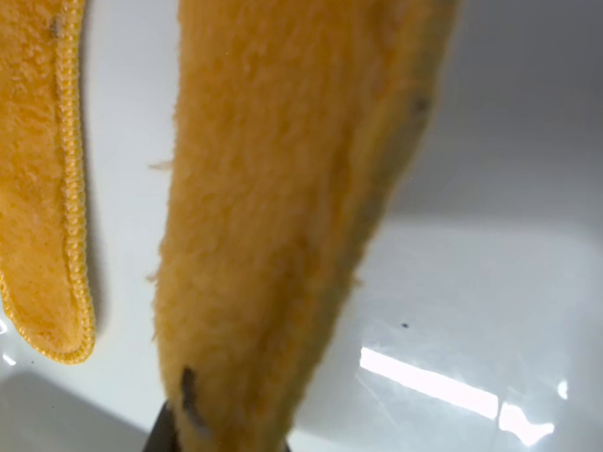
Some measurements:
Input: Distance from camera to pixel 535,356: does it exceed 11 in?
Output: No
Input: What distance is pixel 85,71 from the camera at?
Output: ~5.2 in
Input: Please tell me the depth of pixel 392,336 as seen from the camera.
Output: ~5.2 in
Input: What's the length of the vector from pixel 584,390 to pixel 154,126?
Output: ~4.9 in
Input: Pixel 154,126 — depth?
Output: ~5.1 in
